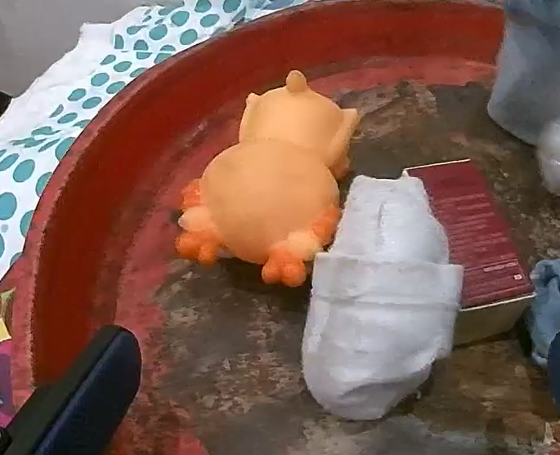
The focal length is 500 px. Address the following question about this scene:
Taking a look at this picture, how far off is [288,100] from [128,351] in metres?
0.118

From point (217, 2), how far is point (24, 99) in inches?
10.49

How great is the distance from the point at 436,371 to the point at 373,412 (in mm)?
34

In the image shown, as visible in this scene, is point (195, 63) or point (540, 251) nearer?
point (540, 251)

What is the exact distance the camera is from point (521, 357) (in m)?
0.162

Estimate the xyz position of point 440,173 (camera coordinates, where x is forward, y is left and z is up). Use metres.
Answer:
(0.179, -0.059, 0.020)

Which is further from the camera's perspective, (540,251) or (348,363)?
(540,251)

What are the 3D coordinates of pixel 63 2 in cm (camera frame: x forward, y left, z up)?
(81.0, 41.6, 40.5)

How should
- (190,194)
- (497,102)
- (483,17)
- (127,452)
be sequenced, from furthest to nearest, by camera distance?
1. (483,17)
2. (497,102)
3. (190,194)
4. (127,452)

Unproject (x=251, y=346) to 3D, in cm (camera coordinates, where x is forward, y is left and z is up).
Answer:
(17.6, 1.1, -4.2)

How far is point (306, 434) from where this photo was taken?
15.4 centimetres

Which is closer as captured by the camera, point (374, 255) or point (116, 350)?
point (116, 350)

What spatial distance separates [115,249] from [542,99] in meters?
0.196

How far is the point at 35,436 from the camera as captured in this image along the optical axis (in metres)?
0.073

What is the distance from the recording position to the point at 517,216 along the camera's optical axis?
0.202 m

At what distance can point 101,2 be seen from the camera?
2.471 feet

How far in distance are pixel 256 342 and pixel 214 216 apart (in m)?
0.047

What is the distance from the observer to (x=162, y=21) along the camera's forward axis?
591 millimetres

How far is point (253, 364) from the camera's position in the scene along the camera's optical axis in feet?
0.563

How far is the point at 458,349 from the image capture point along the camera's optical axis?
16.8cm

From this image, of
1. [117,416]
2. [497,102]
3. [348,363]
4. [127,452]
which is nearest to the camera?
[117,416]

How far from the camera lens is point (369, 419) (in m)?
0.144

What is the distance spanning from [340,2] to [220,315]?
181mm
